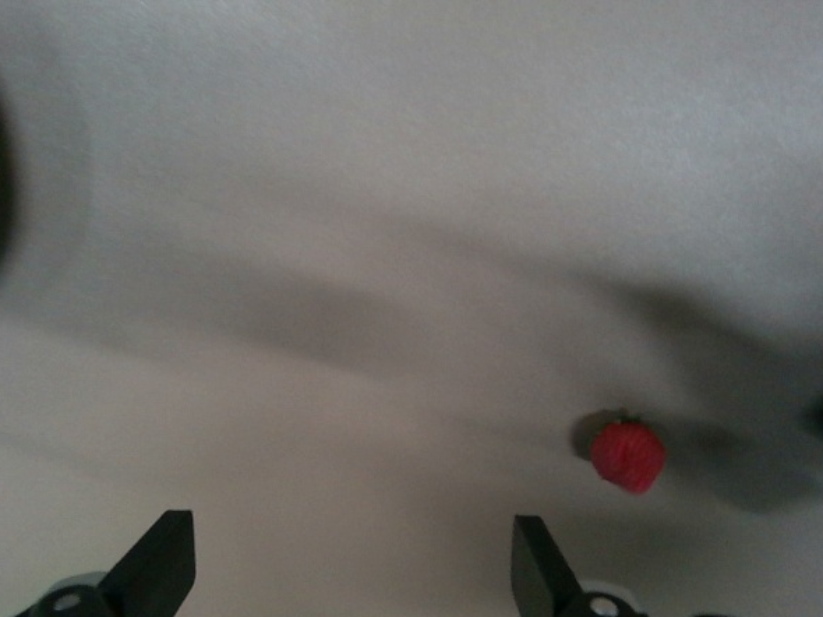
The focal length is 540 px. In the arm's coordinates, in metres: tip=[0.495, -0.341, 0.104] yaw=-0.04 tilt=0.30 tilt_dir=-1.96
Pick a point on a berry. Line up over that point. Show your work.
Berry: pixel (628, 454)
Where the gripper would land: (389, 387)
Error right in the picture ≈ 0.111 m
Error up in the picture ≈ -0.022 m
Picture right, in the arm's axes = (cos(yaw), sin(yaw)) = (cos(-0.04), sin(-0.04)) = (0.999, -0.040)
Picture up, in the arm's axes = (-sin(yaw), cos(yaw)) = (0.040, 0.999)
Move = error right · picture right + error up · picture up = 0.111 · (0.999, -0.040) + (-0.022) · (0.040, 0.999) = (0.110, -0.026) m
New position = tip + move = (0.495, -0.341) + (0.110, -0.026) = (0.605, -0.367) m
Distance to move = √(0.110² + (-0.026)²) = 0.113 m
Lined up already (within 0.02 m)? 0.113 ≥ 0.02, so no
